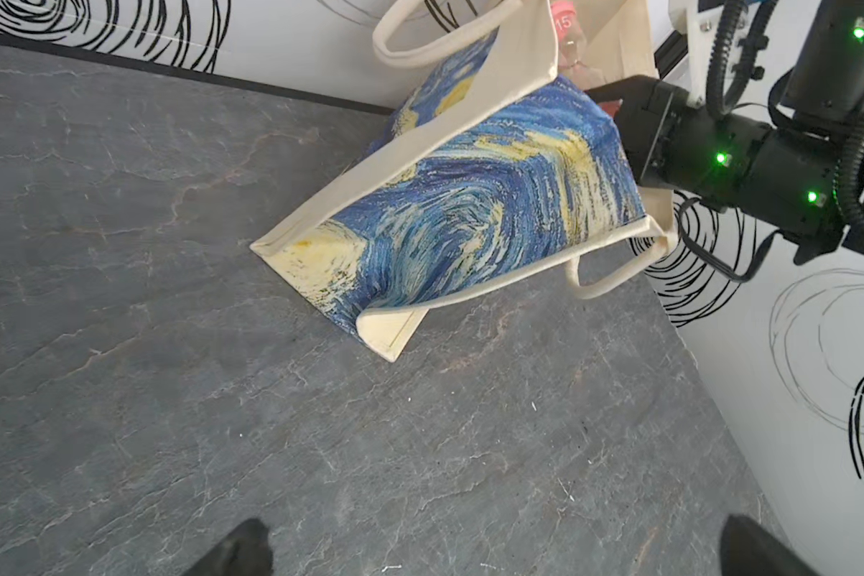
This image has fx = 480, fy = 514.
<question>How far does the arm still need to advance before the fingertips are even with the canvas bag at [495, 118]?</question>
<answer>The forward distance from the fingertips along the gripper's pointing direction to the canvas bag is 233 mm.</answer>
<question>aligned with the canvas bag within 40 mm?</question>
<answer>Yep</answer>
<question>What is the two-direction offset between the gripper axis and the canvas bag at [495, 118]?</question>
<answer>In gripper coordinates, pointing the fingers straight at the canvas bag at [495, 118] calls for a shift of 1 mm right and 28 mm up.</answer>
